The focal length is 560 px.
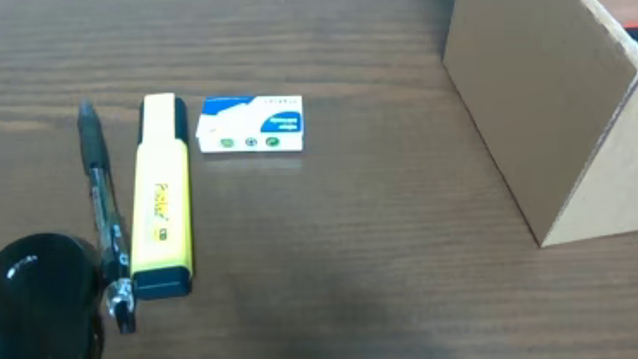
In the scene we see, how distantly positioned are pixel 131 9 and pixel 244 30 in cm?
8.1

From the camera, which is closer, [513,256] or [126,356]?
[126,356]

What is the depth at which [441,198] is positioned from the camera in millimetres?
269

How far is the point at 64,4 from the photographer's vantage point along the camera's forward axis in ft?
1.229

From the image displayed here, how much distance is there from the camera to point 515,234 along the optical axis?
0.840 feet

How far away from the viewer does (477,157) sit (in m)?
0.287

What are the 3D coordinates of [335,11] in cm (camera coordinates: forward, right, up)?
(36.9, 1.0, 10.9)

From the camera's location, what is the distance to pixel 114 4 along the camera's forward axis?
37.5 centimetres

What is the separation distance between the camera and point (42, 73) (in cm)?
32.7

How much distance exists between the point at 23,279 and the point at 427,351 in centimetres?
16.5

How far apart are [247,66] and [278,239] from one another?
126mm

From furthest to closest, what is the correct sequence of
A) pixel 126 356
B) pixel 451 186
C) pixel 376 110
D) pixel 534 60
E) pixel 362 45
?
pixel 362 45, pixel 376 110, pixel 451 186, pixel 534 60, pixel 126 356

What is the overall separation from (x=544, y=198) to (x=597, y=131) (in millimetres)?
46

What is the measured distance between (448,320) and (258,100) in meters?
0.142

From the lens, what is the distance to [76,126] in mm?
298

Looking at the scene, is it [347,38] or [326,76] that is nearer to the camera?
[326,76]

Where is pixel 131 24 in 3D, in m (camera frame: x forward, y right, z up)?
(0.359, -0.122, 0.100)

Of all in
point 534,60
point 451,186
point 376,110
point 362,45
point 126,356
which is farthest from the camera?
point 362,45

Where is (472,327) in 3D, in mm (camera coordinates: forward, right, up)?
(226, 62, -60)

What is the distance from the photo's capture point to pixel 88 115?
11.45 inches

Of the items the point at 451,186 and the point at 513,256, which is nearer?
the point at 513,256

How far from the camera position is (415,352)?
8.60 inches

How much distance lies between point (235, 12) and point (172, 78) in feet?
0.239
